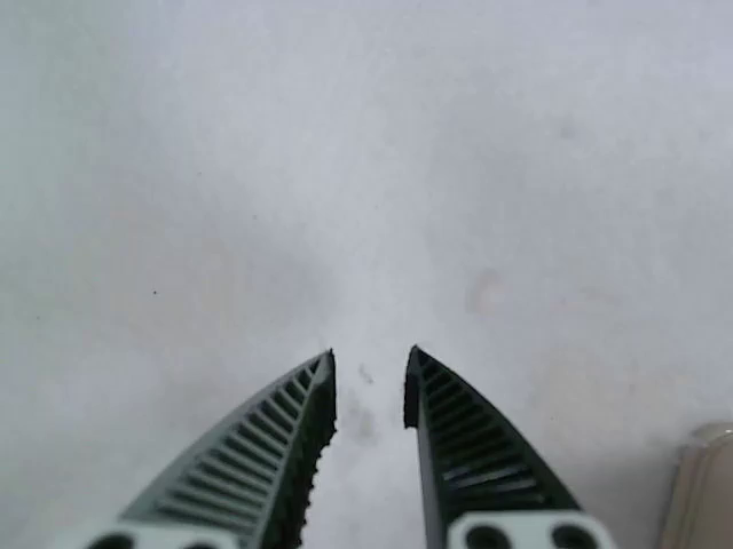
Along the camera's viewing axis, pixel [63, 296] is 6.5 in out.
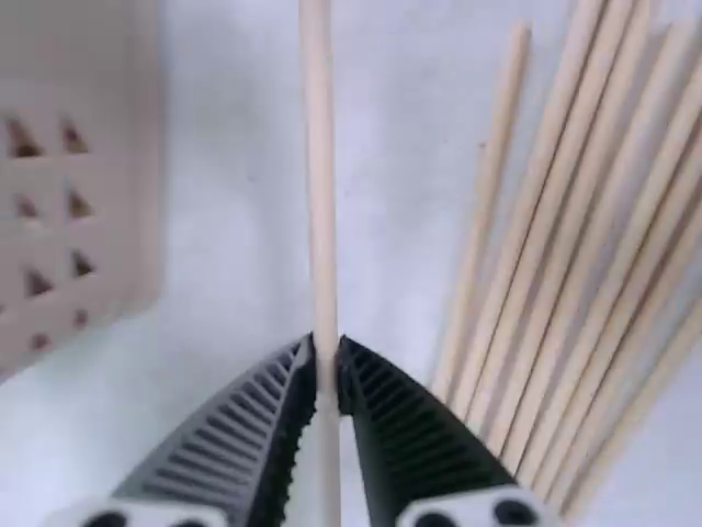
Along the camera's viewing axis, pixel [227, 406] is 4.1 in out.
